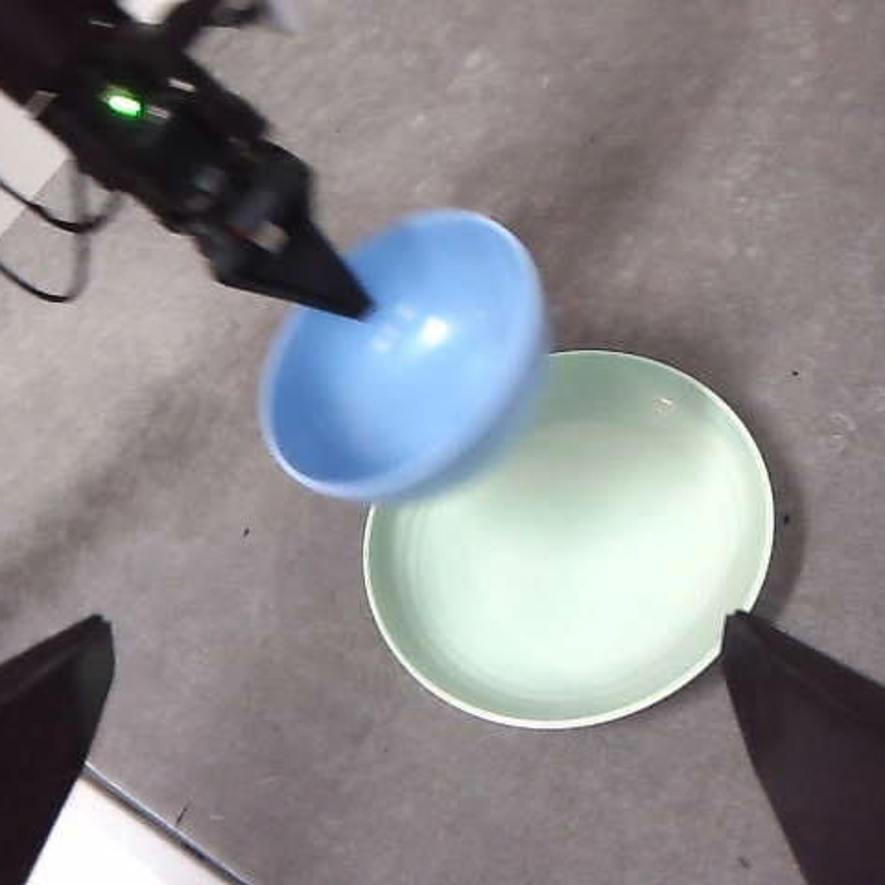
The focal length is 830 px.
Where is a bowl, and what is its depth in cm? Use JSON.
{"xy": [402, 360], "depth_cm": 41.6}
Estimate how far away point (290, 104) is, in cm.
73.9
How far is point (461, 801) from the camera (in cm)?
37.2
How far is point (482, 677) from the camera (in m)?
0.390
